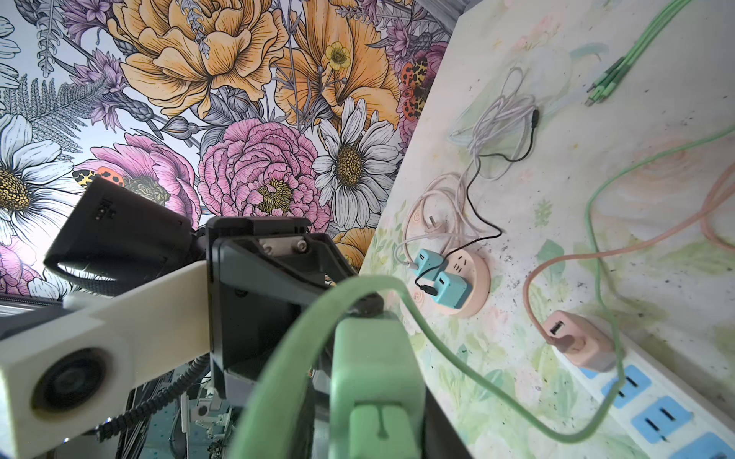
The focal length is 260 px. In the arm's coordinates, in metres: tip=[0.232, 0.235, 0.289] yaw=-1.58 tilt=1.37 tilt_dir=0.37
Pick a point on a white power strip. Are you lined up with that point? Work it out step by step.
White power strip: pixel (657, 423)
Going straight down, the gripper lands at: (657, 422)
Gap right in the image ≈ -0.001 m
Gap up in the image ≈ -0.001 m
Image right, in the arm's axes = (cos(yaw), sin(yaw)) = (cos(-1.58), sin(-1.58)) = (-0.009, -1.000)
Image up, in the arm's axes = (-sin(yaw), cos(yaw)) = (1.000, -0.009)
Move = gap right × image right + gap up × image up = -0.001 × (-0.009, -1.000) + (-0.001) × (1.000, -0.009) = (-0.001, 0.001) m
Goal = tip + move = (0.232, 0.235) + (-0.001, 0.001) = (0.231, 0.236) m
Distance to move = √((-0.001)² + 0.001²) = 0.001 m
Lined up (within 0.02 m)? 0.001 < 0.02, so yes
